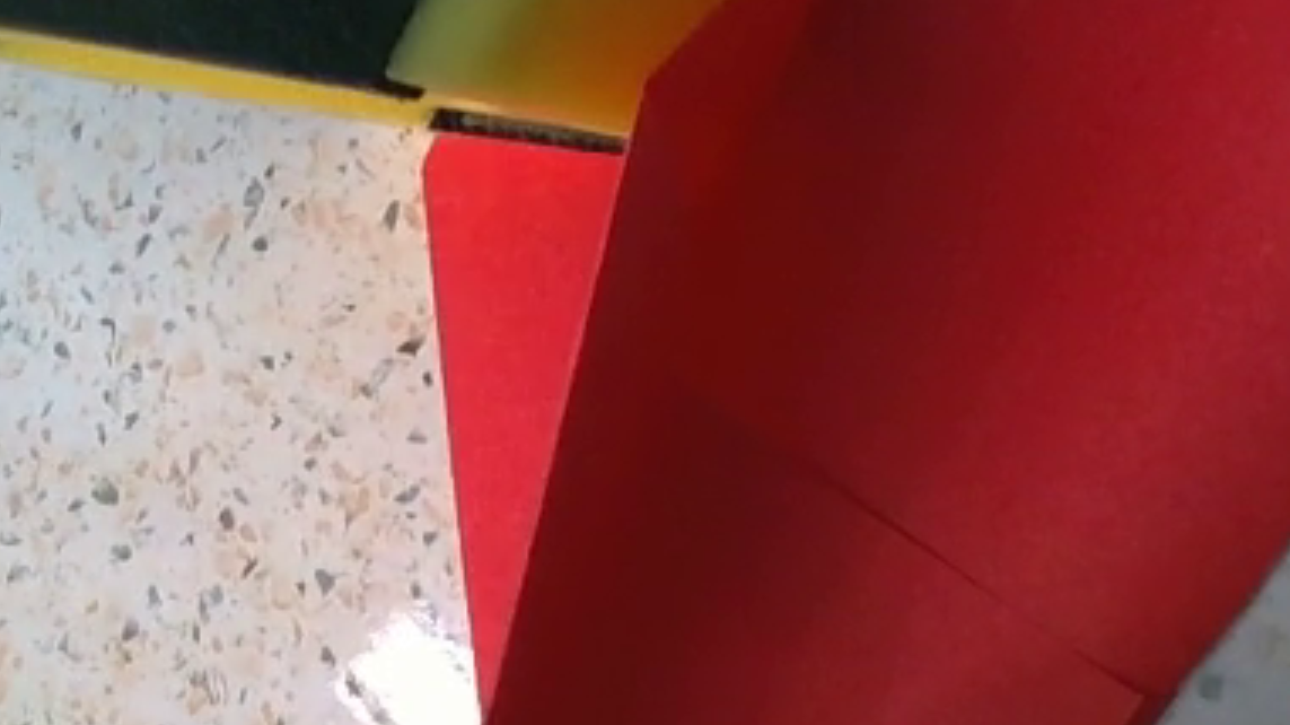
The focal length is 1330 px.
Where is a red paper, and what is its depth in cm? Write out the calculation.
Position in the image: (1068, 194)
Edge pixels: (632, 164), (1233, 610)
Size in the image = √((1233 − 632)² + (610 − 164)²) = 748 px
Actual size ≈ 6.1 cm
Depth = focal length × actual size ÷ size in the image = 1330 × 6.1 ÷ 748 = 10.8 cm
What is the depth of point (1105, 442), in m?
0.113
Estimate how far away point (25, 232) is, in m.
0.175
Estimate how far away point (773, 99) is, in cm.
12.8
